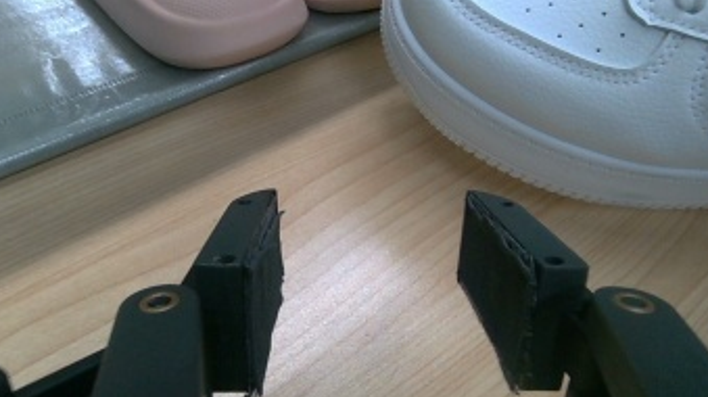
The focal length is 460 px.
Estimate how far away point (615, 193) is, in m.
0.200
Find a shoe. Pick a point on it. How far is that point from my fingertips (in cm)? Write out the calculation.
Where the fingertips would meet: pixel (382, 242), depth ≈ 11.2 cm
Shoe: pixel (205, 26), depth ≈ 20.1 cm
Forward = object depth - fingertip depth = 20.1 - 11.2 = 8.9 cm
Right of the fingertips ≈ -7.1 cm
Down from the fingertips ≈ -9.5 cm
Total distance = √(forward² + right² + down²) = √(8.9² + (-7.1)² + (-9.5)²) = 14.8 cm
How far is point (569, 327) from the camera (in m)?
0.079
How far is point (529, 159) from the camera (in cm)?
19.9
